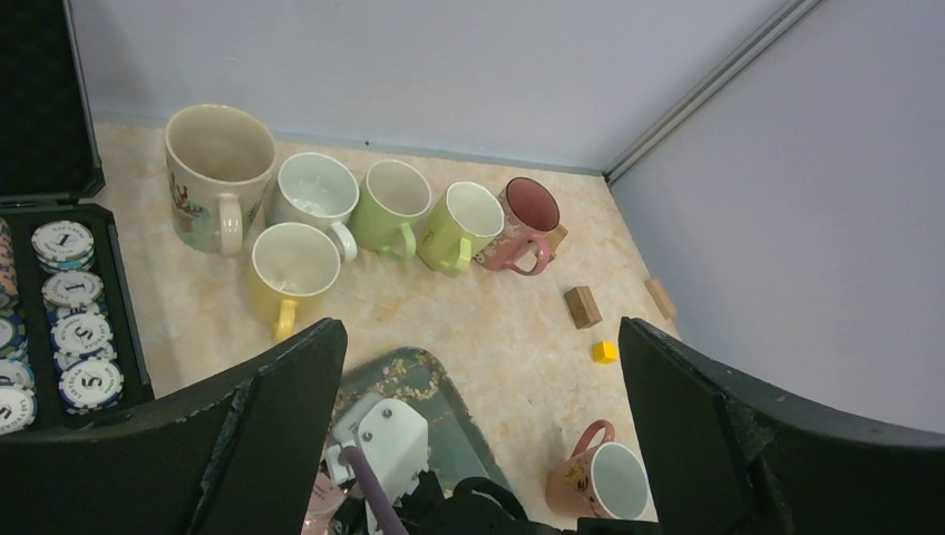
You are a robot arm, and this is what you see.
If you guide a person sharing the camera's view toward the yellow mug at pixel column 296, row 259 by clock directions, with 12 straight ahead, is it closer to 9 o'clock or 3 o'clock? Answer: 9 o'clock.
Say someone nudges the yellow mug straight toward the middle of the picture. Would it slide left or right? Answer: Right.
